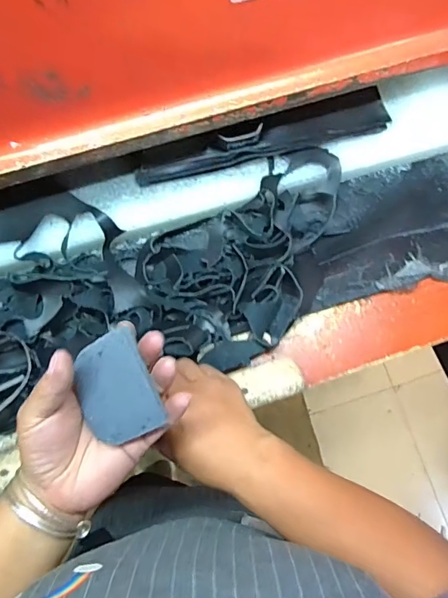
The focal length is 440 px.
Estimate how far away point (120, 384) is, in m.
0.306
